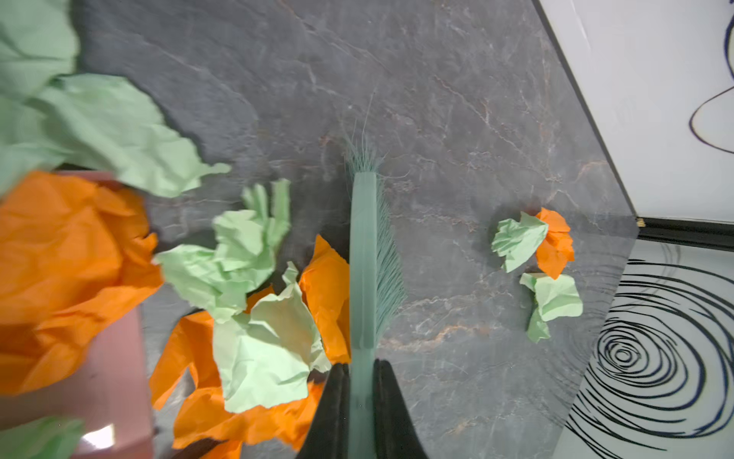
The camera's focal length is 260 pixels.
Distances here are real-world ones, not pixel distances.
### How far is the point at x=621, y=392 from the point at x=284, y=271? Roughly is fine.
0.57 m

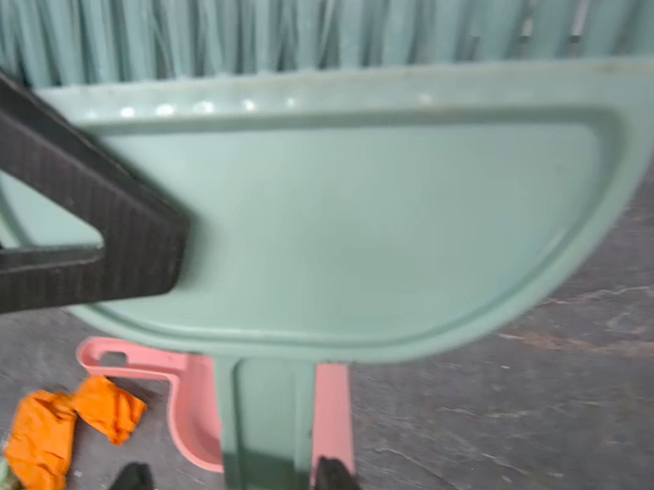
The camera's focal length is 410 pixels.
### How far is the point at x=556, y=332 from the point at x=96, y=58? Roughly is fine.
0.33 m

